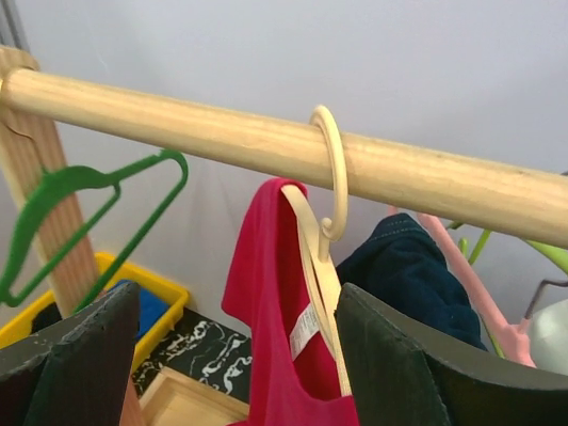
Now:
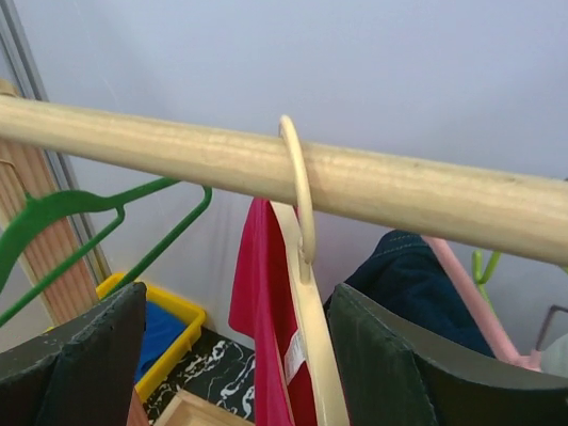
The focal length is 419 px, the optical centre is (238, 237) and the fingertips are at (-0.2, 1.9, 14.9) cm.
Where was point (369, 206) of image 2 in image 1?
[396, 191]
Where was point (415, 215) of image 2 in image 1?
[435, 199]
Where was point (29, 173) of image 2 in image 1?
[44, 147]
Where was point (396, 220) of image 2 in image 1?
[418, 203]
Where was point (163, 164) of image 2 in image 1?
[201, 145]
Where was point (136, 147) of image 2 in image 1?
[174, 128]
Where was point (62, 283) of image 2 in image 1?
[69, 260]
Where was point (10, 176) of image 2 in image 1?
[27, 150]
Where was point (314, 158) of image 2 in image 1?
[348, 146]
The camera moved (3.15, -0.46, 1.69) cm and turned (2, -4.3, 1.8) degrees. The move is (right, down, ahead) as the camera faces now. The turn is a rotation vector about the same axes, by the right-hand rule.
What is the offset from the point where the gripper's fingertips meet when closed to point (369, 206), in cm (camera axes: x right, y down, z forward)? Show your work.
In image 1: (396, 191)
Lens distortion: small
With the camera's turn undone = (396, 191) rotated by (-2, 4.3, -1.8) degrees = (431, 199)
Shift in x = 431 − 369 = 62 px
Pixels from centre = 431 − 238 = 193 px
Depth = (focal length × move right − pixels from centre × move ahead) ÷ shift = (419 × 3.15 − 193 × 1.69) ÷ 62 = (1319.85 − 326.17) ÷ 62 = 993.68 ÷ 62 = 16.0 cm
Right of the camera = (x − centre x) × depth ÷ focal length = (369 − 238) × 16.0 ÷ 419 = 5.0 cm
Down from the camera = (y − centre y) × depth ÷ focal length = (206 − 237) × 16.0 ÷ 419 = -1.2 cm
From the fingertips = (right, down, depth) − fingertips = (5.0, -1.2, 16.0) − (-0.2, 1.9, 14.9) = (5.2, -3.1, 1.1) cm
Is that point where the fingertips would close? no
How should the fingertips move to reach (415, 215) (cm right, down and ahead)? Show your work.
In image 1: (435, 199)
Lens distortion: small
With the camera's turn undone = (435, 199) rotated by (-2, 4.3, -1.8) degrees = (473, 206)
Shift in x = 473 − 415 = 58 px
Pixels from centre = 473 − 238 = 235 px
Depth = (focal length × move right − pixels from centre × move ahead) ÷ shift = (419 × 3.15 − 235 × 1.69) ÷ 58 = (1319.85 − 397.15) ÷ 58 = 922.7 ÷ 58 = 15.9 cm
Right of the camera = (x − centre x) × depth ÷ focal length = (415 − 238) × 15.9 ÷ 419 = 6.7 cm
Down from the camera = (y − centre y) × depth ÷ focal length = (215 − 237) × 15.9 ÷ 419 = -0.8 cm
From the fingertips = (right, down, depth) − fingertips = (6.7, -0.8, 15.9) − (-0.2, 1.9, 14.9) = (6.9, -2.7, 1.0) cm
Is that point where the fingertips would close? no
